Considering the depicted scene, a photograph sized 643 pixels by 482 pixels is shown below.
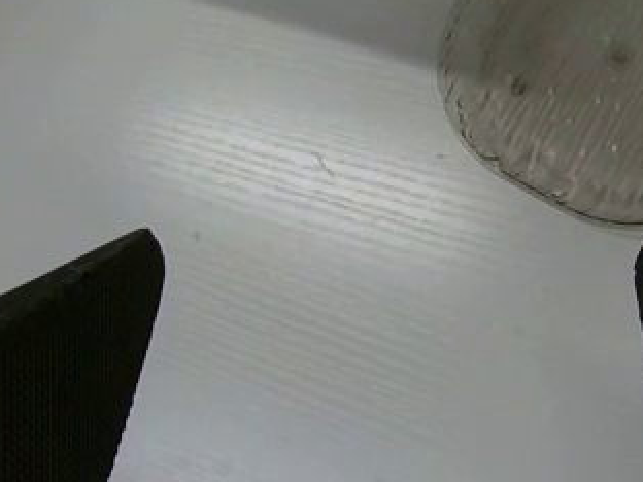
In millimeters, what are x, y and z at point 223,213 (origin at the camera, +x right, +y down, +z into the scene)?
(-45, -14, 395)

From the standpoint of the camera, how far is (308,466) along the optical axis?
0.37 meters

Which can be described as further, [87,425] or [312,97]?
[312,97]

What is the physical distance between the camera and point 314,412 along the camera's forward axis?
37.2 centimetres

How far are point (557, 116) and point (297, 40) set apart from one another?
13.1 centimetres

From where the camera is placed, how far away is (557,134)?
33.6cm

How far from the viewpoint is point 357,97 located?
1.225ft

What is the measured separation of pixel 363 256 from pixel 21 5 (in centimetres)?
24.1

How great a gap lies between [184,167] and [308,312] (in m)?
0.10

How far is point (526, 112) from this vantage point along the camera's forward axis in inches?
13.45

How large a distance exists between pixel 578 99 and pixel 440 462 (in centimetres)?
16.5

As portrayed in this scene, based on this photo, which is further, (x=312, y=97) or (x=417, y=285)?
(x=312, y=97)

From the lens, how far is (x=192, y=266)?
399mm

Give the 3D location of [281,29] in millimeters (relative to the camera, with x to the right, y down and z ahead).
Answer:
(-19, -103, 391)

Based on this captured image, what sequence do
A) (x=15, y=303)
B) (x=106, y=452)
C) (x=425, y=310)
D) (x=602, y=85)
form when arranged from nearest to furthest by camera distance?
(x=15, y=303) → (x=106, y=452) → (x=602, y=85) → (x=425, y=310)

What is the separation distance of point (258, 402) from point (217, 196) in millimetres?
98

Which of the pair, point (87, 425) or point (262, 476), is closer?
point (87, 425)

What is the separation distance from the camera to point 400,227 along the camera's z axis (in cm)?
36.2

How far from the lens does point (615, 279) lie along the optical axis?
32.6 cm

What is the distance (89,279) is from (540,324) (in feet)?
0.81

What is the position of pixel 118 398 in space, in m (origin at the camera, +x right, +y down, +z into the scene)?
(-0.032, 0.025, 0.138)

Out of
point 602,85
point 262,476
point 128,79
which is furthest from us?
point 128,79

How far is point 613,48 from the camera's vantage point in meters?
0.33
